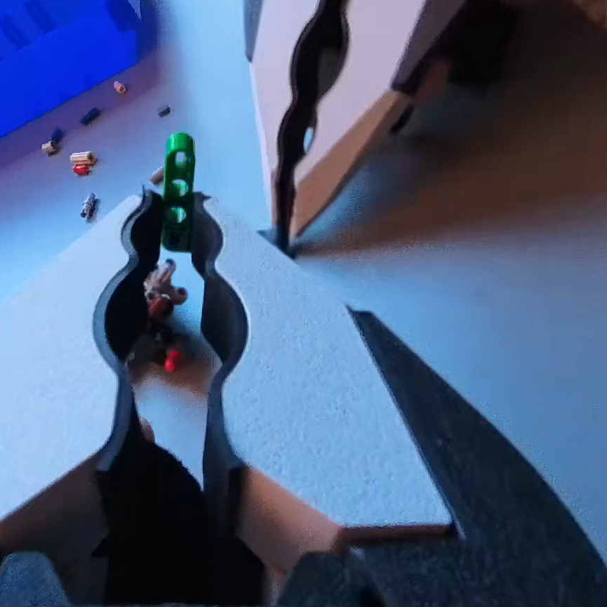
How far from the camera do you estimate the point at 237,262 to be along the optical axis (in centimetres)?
10.9

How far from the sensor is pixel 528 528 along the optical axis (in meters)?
0.07

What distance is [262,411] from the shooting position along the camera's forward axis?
8.0 cm

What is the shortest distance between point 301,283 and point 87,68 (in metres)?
0.35

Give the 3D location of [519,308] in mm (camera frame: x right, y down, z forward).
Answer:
(59, 0, 184)

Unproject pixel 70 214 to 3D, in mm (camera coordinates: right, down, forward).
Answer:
(-134, -52, 296)

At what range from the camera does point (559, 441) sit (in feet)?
0.52

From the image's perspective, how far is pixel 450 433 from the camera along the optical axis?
0.271ft

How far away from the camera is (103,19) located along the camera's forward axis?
348mm

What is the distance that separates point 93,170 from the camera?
315mm

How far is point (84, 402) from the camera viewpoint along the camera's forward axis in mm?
75

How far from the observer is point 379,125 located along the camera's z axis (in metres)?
0.19

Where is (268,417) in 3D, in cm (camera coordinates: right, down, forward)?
(-0.6, 1.5, 7.9)
